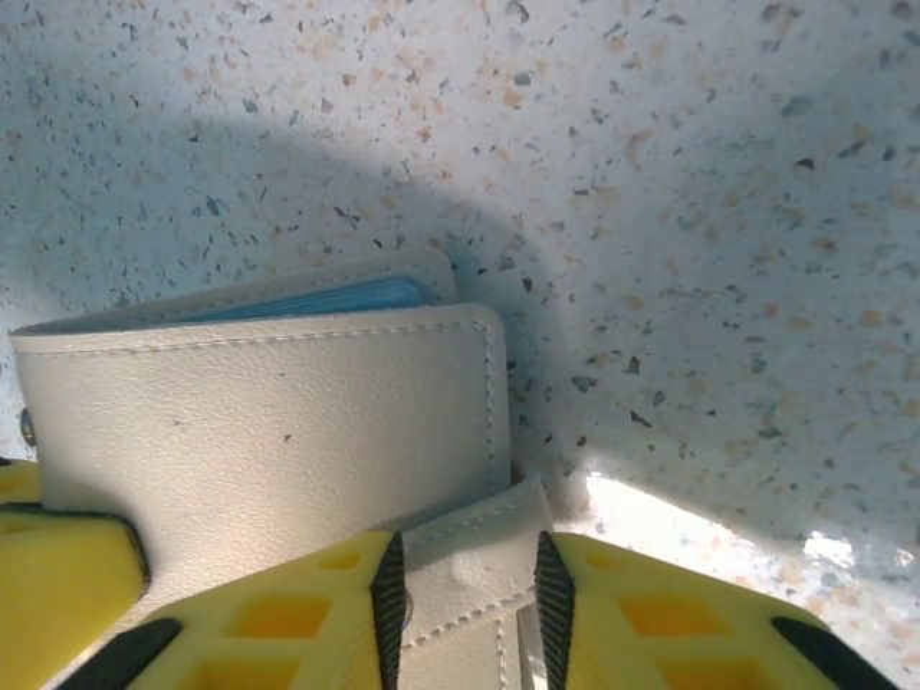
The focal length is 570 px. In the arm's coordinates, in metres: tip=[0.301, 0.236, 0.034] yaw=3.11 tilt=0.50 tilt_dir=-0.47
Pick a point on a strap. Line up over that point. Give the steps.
Strap: at (467, 554)
Where the gripper would land: (479, 548)
Gap right in the picture ~ -0.002 m
Gap up in the picture ~ -0.002 m
Picture right, in the arm's axes = (cos(yaw), sin(yaw)) = (cos(3.11), sin(3.11)) = (-1.000, 0.032)
Picture up, in the arm's axes = (-sin(yaw), cos(yaw)) = (-0.032, -1.000)
Move = gap right * picture right + gap up * picture up = -0.002 * (-1.000, 0.032) + (-0.002) * (-0.032, -1.000) = (0.002, 0.002) m
Target = tip + move = (0.301, 0.236) + (0.002, 0.002) = (0.303, 0.238) m
Length of the move = sqrt(0.002**2 + 0.002**2) = 0.003 m
Already lined up (within 0.02 m)? 0.003 < 0.02, so yes
